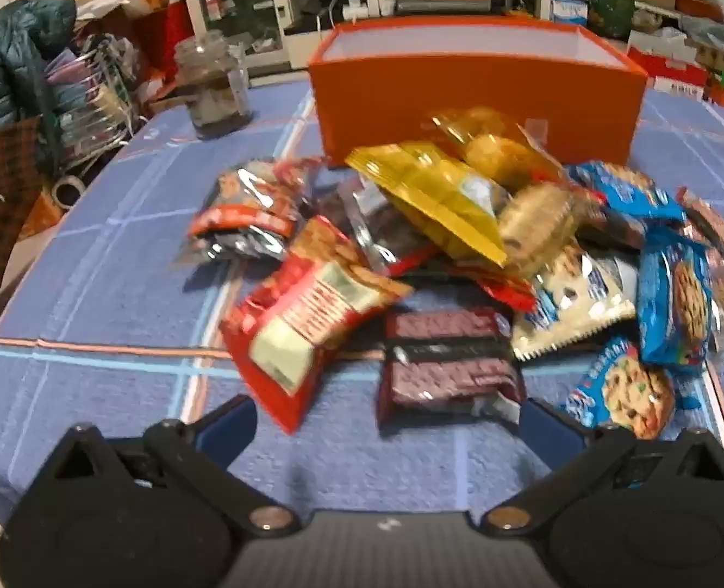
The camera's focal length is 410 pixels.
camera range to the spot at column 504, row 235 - 19.8 centimetres.
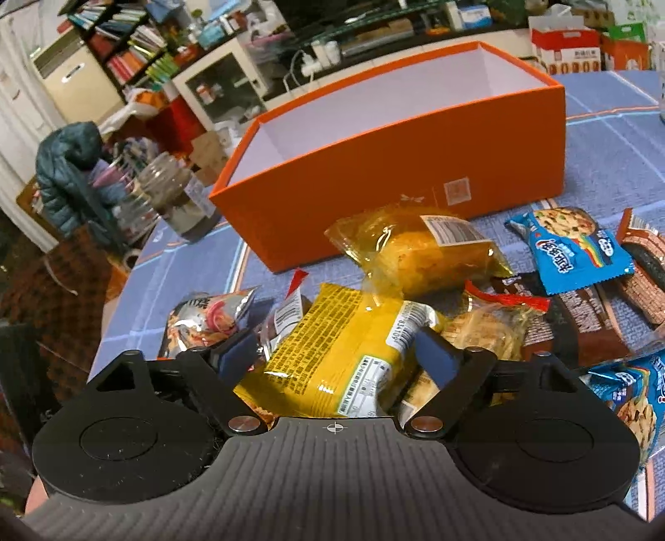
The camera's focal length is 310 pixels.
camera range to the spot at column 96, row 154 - 103.5 centimetres.
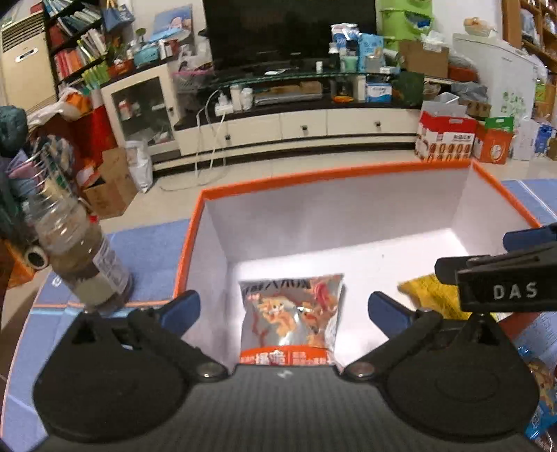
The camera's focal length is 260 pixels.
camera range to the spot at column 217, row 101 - 124.6 centimetres.
